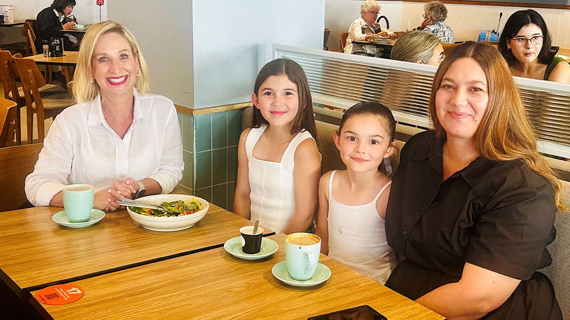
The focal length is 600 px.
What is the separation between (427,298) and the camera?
174 cm

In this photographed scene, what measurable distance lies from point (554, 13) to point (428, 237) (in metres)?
7.81

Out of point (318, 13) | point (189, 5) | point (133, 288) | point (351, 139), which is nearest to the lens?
point (133, 288)

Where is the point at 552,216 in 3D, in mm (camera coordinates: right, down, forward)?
(744, 156, 1653)

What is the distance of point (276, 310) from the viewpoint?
4.47 ft

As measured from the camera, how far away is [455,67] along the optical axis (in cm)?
179

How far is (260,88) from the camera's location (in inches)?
94.0

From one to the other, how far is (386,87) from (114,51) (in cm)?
118

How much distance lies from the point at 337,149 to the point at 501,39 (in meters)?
1.96

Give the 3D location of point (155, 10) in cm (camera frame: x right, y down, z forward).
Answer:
(-66, -76, 302)

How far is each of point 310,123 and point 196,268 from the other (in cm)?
101

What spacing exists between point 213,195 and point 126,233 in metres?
1.32

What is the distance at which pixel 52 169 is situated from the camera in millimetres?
2178

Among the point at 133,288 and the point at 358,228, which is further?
the point at 358,228

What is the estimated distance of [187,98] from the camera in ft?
9.74

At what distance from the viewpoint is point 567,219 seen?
5.97 feet

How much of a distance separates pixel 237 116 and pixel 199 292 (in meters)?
1.77

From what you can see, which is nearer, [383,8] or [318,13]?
[318,13]

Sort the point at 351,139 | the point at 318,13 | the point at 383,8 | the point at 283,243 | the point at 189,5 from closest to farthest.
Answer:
the point at 283,243, the point at 351,139, the point at 189,5, the point at 318,13, the point at 383,8

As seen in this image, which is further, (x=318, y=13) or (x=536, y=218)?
(x=318, y=13)

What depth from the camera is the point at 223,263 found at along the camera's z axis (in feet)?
5.28

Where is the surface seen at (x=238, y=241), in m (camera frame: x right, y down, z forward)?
(-0.13, 0.24, 1.72)

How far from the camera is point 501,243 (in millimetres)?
1618
